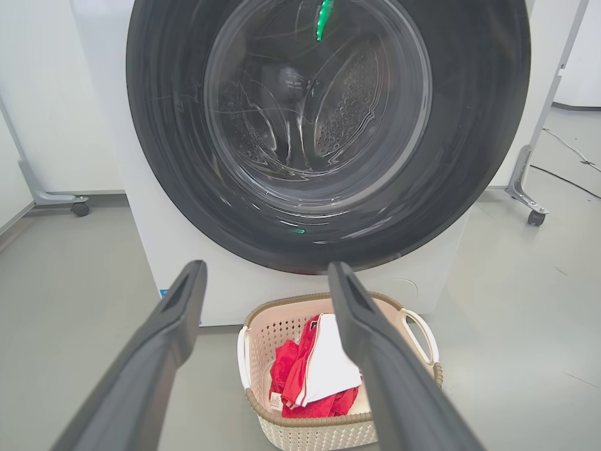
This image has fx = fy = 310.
| the surface at (161, 181) → the surface at (565, 179) length | 169 cm |
| Euclidean distance the surface at (46, 213) to the surface at (385, 233) | 119 cm |
| viewer distance to the surface at (161, 181) | 42 cm |
| foreground pick, the surface at (364, 148) vs the surface at (46, 213) | the surface at (364, 148) |
| the surface at (392, 312) vs the surface at (565, 179) nearer camera | the surface at (392, 312) |
| the surface at (385, 233) z-depth | 45 cm |
| distance from the surface at (272, 128) to the surface at (364, 148) | 15 cm |
| the surface at (272, 128) depth estimate | 46 cm |
